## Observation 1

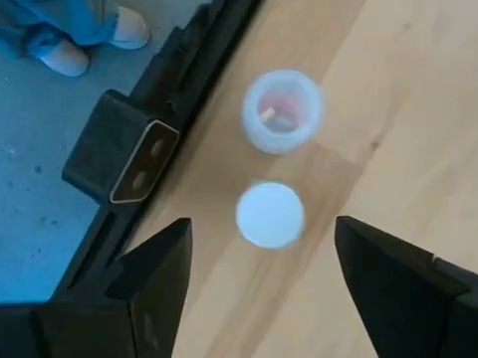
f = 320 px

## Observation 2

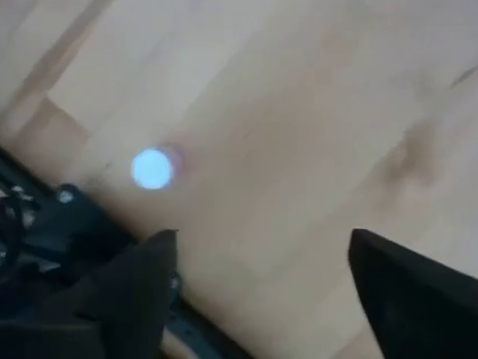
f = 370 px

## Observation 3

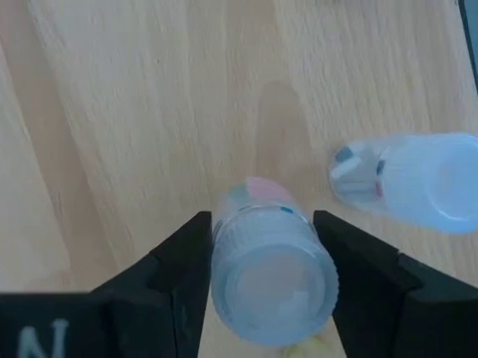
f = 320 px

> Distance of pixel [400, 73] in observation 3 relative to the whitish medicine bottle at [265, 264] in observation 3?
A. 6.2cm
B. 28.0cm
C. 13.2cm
C
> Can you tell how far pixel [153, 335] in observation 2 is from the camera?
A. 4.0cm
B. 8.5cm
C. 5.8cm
B
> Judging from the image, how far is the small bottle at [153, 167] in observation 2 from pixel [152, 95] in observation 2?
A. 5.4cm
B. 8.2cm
B
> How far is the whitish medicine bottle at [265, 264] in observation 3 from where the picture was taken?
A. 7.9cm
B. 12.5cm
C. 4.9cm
A
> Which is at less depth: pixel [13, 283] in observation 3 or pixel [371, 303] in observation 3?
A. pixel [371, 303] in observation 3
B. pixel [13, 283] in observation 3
A
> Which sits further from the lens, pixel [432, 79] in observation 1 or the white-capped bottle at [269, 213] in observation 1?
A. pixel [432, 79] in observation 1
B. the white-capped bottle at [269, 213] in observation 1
A
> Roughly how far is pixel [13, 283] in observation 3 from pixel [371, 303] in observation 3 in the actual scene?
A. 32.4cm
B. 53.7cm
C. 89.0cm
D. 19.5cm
D
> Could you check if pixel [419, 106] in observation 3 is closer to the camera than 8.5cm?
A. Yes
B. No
B
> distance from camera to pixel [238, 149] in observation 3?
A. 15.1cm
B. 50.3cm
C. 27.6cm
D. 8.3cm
A
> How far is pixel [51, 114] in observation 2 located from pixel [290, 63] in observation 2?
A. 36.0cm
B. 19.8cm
B
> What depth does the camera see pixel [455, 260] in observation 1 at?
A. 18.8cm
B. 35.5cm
A
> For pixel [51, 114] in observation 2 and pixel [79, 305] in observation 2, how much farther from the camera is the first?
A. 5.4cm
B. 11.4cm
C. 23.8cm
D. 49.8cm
C
